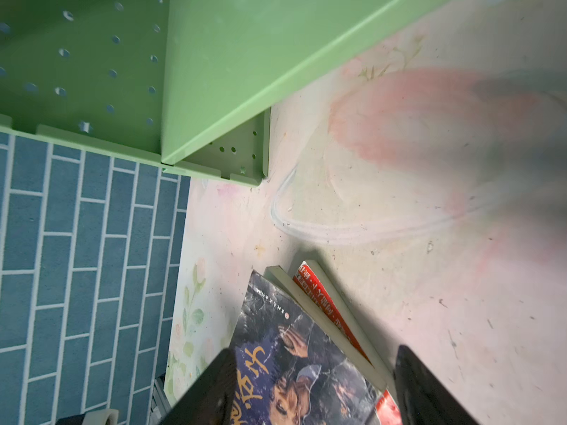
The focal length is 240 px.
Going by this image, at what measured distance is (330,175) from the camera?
24.6 cm

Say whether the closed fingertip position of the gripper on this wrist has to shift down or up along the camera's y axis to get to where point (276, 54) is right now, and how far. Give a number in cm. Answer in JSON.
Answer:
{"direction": "up", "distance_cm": 12.4}

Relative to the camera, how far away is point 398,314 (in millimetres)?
179

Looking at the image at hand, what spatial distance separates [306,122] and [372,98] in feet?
0.281

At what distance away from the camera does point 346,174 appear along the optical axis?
0.231 meters

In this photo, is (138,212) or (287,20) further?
(138,212)

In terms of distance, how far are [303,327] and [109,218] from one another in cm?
48.5

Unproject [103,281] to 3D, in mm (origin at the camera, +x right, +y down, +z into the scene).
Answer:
(-359, 130, 521)

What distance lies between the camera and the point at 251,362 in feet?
0.828

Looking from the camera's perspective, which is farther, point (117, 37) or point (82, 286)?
point (82, 286)

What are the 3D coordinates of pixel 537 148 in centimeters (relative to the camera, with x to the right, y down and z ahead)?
(15.1, -3.6, 12.7)

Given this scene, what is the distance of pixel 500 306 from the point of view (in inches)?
5.22

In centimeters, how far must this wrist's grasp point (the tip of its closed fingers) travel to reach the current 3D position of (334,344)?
10.7

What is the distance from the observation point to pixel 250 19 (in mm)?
141

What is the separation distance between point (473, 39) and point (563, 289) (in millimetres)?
161

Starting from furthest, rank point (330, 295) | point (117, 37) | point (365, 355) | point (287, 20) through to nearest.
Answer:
point (117, 37) → point (330, 295) → point (365, 355) → point (287, 20)

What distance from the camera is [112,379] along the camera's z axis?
0.546 m

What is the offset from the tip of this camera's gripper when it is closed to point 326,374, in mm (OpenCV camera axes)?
(25, 70, 96)

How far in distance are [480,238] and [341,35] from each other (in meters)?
0.144

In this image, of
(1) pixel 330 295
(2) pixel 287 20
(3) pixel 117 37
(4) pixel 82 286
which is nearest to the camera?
(2) pixel 287 20

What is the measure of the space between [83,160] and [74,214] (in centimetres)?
9.4

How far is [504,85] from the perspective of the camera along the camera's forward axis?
0.143 meters

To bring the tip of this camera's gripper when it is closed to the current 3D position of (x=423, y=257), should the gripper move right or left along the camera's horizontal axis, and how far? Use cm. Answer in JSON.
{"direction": "right", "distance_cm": 9.5}

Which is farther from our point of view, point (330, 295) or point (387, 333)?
point (330, 295)

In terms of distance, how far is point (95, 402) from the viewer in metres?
0.531

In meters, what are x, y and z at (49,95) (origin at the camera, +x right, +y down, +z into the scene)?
(-0.175, -0.082, 0.204)
